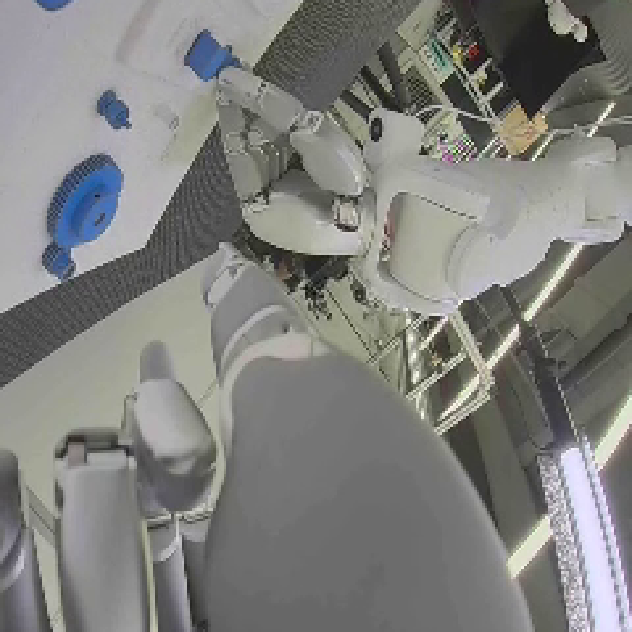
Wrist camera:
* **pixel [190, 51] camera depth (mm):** 211
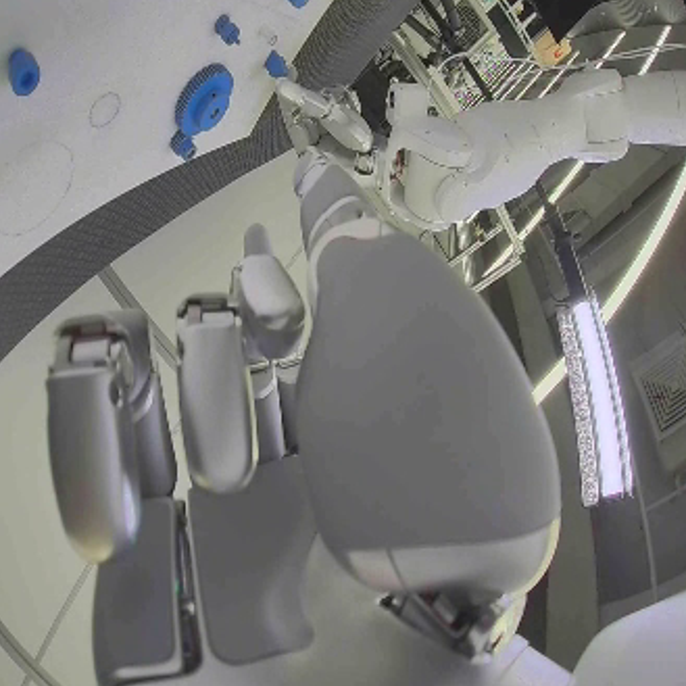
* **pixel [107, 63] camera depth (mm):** 92
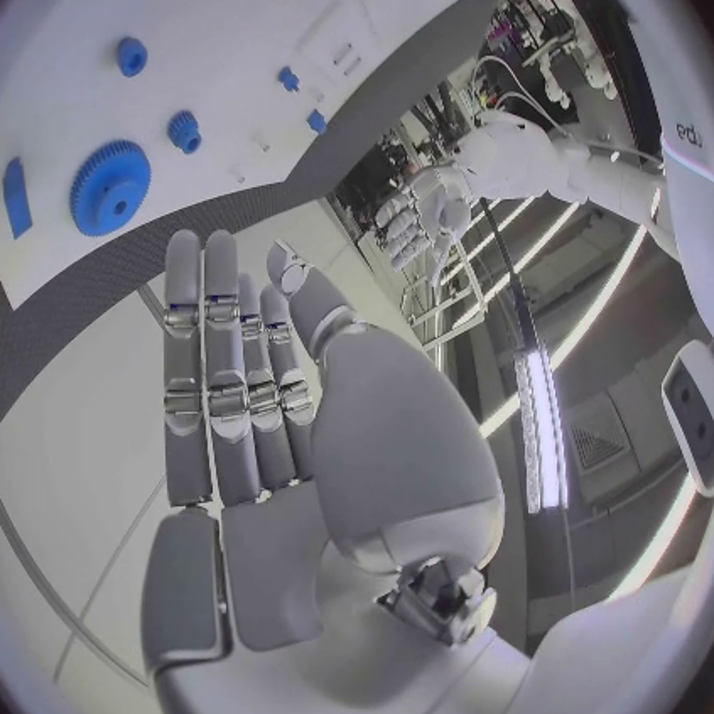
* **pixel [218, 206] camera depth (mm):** 237
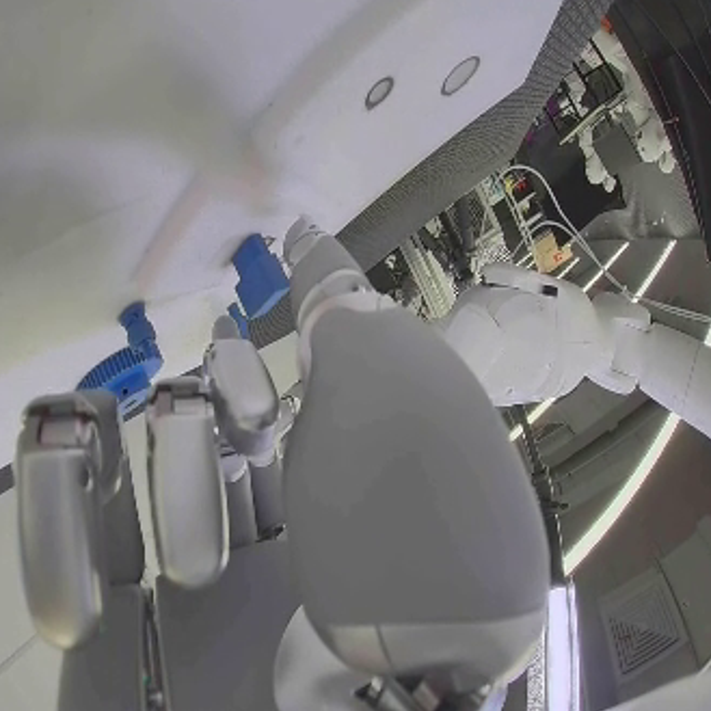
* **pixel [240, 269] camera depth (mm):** 130
